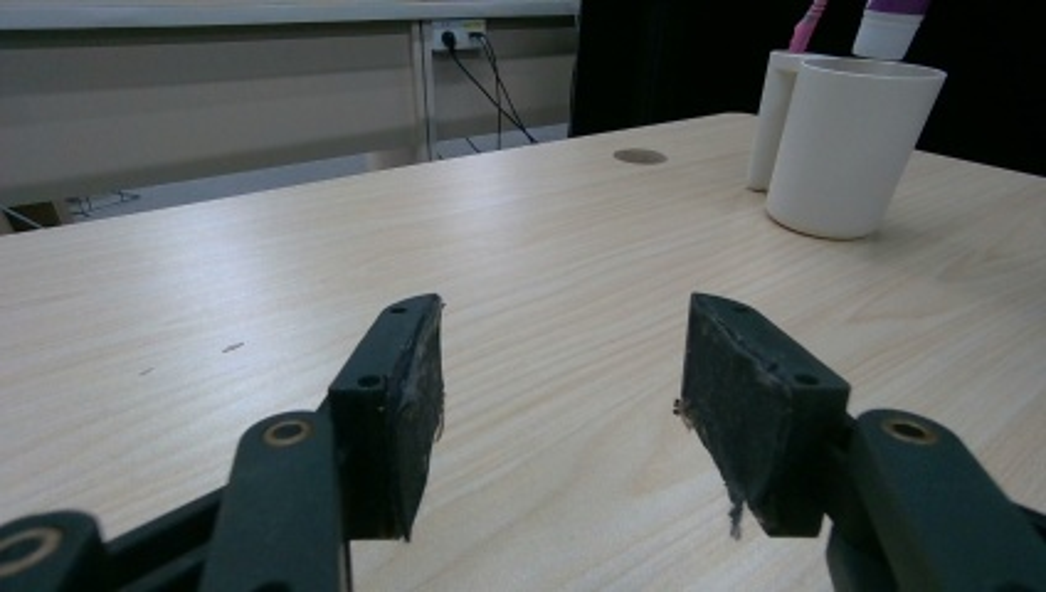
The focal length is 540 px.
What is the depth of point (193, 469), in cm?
17.4
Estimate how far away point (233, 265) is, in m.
0.297
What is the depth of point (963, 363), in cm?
23.1
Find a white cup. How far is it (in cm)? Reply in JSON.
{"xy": [844, 107], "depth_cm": 29.6}
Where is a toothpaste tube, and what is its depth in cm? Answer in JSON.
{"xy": [891, 30], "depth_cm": 28.1}
